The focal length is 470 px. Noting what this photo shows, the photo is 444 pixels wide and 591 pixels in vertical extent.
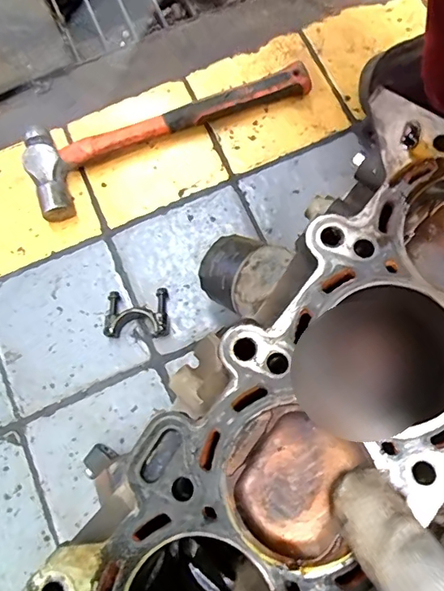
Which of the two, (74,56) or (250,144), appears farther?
(74,56)

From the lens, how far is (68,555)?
8.74 inches

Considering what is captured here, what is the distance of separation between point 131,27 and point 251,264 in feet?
1.56

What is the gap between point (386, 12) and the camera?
57.2cm

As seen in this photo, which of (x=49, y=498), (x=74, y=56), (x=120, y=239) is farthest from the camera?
(x=74, y=56)

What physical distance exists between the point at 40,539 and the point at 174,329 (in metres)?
0.24

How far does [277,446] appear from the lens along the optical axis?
22.0 cm

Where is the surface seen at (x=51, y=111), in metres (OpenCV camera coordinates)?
(-0.210, -0.227, 0.577)

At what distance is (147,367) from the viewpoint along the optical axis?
48.4 cm

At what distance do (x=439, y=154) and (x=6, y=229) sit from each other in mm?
451

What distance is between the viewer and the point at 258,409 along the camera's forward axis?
0.23 meters

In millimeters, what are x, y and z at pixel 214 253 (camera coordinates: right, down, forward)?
(-7, -37, 414)

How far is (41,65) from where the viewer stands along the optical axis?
0.60 metres

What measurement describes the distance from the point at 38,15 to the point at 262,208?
0.41 meters

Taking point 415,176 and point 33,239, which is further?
point 33,239

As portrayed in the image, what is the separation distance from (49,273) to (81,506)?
0.793 feet

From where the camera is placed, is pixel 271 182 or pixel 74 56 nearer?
pixel 271 182

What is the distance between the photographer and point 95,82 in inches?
23.45

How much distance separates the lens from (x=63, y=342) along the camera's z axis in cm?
49.3

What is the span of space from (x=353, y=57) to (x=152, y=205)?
302 mm

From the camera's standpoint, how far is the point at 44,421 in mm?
476

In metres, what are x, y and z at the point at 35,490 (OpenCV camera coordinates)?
(-0.184, 0.192, 0.461)

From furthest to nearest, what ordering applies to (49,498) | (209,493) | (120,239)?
(120,239)
(49,498)
(209,493)
